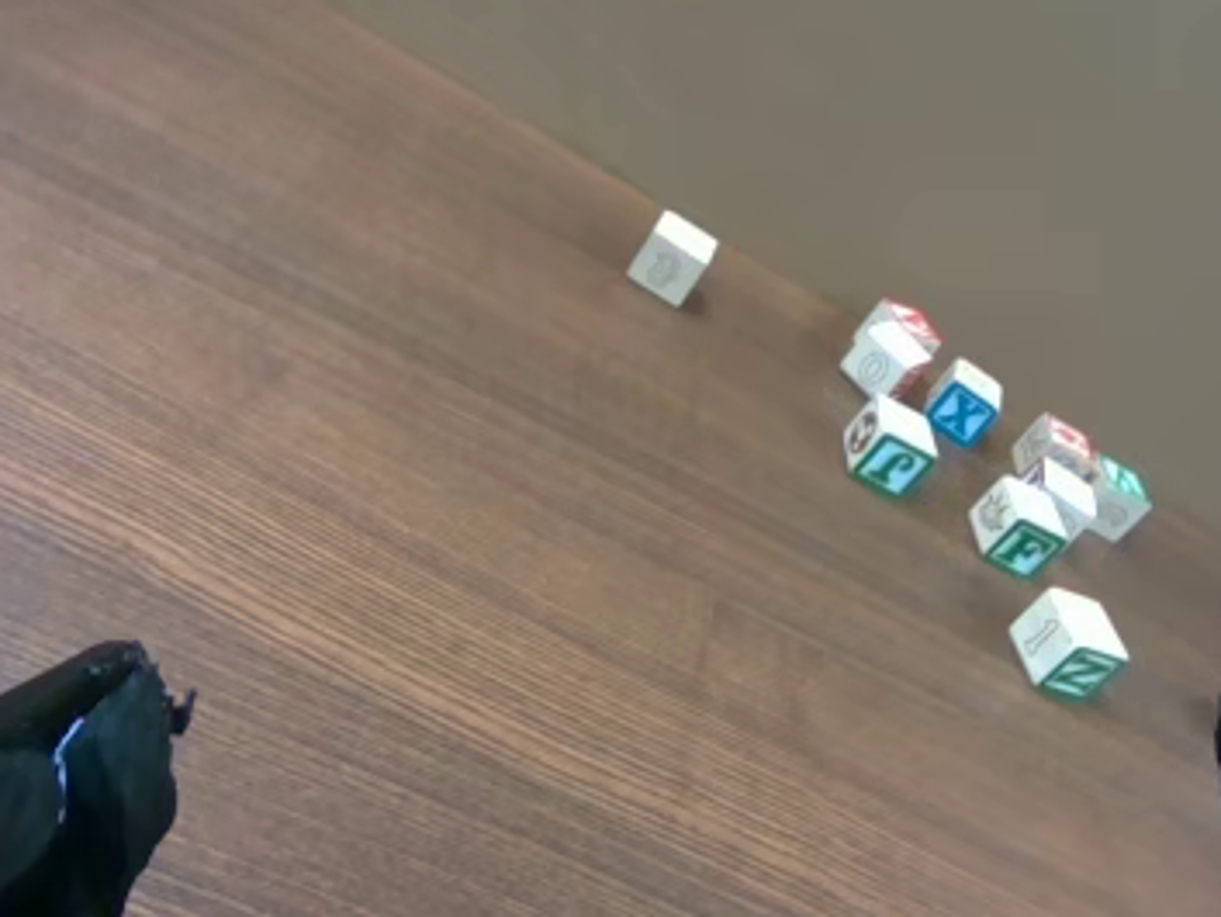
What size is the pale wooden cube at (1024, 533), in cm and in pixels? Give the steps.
Real size ≈ 4.0 cm
Opposite edges: (986, 495), (1050, 559)
Size in the image = √((1050 - 986)² + (559 - 495)²) = 91 px
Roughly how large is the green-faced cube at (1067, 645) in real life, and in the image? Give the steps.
Real size ≈ 4.2 cm
Opposite edges: (1033, 680), (1104, 609)
Size in the image = √((1104 - 1033)² + (680 - 609)²) = 100 px
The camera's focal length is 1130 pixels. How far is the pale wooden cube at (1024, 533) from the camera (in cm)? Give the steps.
Depth = focal length × real size / size in the image = 1130 × 4.0 / 91 = 49.7 cm
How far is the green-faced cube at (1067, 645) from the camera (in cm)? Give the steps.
Depth = focal length × real size / size in the image = 1130 × 4.2 / 100 = 47.5 cm
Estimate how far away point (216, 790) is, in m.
0.248
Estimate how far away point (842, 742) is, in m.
0.371
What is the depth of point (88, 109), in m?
0.419
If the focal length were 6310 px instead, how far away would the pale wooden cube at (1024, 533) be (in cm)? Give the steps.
Depth = focal length × real size / size in the image = 6310 × 4.0 / 91 = 277.4 cm
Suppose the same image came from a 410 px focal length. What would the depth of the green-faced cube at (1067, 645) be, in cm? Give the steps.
Depth = focal length × real size / size in the image = 410 × 4.2 / 100 = 17.2 cm
